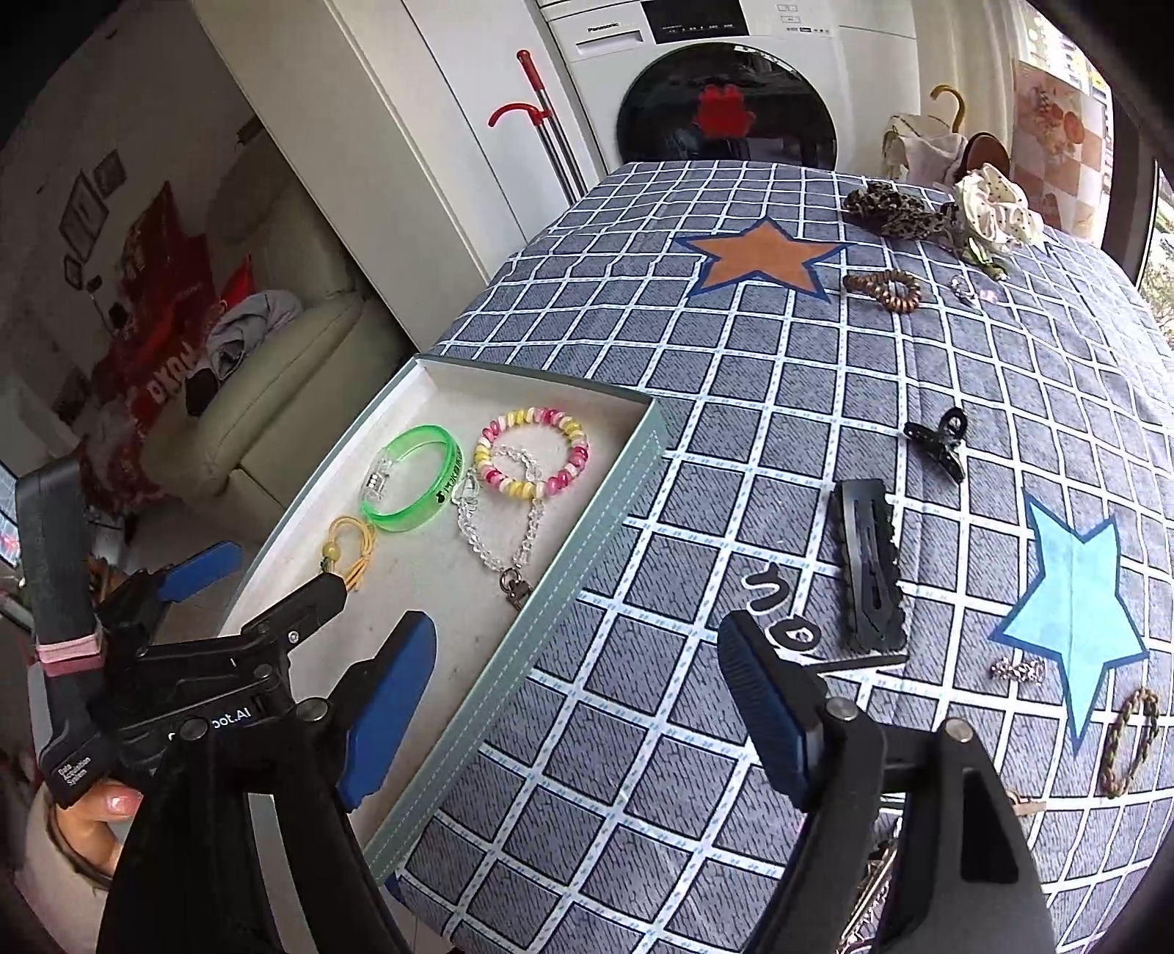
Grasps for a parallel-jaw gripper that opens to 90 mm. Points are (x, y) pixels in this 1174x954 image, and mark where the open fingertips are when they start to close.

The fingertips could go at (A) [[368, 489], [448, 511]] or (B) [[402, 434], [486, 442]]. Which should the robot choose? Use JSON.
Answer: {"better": "A", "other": "slips"}

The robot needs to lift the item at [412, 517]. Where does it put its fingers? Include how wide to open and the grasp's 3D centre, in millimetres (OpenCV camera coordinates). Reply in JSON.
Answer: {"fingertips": [[384, 541], [455, 429]], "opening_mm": 87, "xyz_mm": [-98, -12, 275]}

